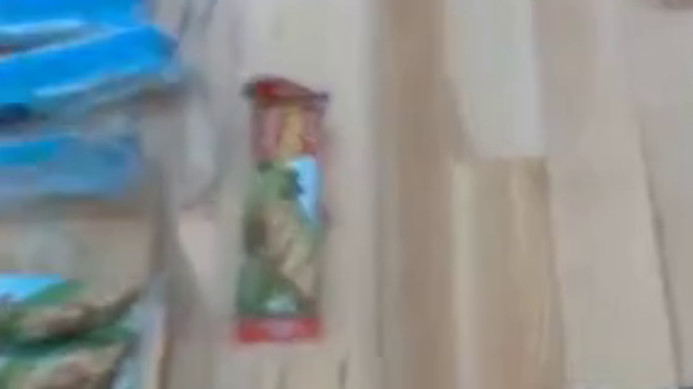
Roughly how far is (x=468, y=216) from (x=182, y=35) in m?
0.183

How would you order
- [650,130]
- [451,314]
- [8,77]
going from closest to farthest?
[451,314]
[650,130]
[8,77]

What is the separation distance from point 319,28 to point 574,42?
12.9 cm

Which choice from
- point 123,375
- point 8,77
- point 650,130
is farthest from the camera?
point 8,77

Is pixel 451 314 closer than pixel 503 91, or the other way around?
pixel 451 314

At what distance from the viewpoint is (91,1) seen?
434 mm

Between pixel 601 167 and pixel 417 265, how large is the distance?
0.097m

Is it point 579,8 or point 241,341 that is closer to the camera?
point 241,341

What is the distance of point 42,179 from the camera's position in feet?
1.242

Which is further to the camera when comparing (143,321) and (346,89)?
(346,89)

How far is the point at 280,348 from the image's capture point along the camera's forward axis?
342 millimetres

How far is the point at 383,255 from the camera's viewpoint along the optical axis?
359 mm

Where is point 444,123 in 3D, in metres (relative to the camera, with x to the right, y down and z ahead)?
(0.047, -0.033, 0.391)

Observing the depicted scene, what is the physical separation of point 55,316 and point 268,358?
9.4cm

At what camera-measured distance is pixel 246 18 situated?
17.10 inches

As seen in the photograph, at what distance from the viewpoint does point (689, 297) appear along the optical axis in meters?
0.335

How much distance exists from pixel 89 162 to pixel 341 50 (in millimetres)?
138

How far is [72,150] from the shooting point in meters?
0.378

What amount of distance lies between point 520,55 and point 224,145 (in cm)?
15.3

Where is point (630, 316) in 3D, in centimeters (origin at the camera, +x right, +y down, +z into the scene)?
(12.1, 5.2, 33.4)

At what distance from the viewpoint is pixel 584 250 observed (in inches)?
13.81

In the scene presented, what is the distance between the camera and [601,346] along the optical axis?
12.94 inches

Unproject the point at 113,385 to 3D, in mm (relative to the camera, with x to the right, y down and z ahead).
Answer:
(-94, 77, 312)
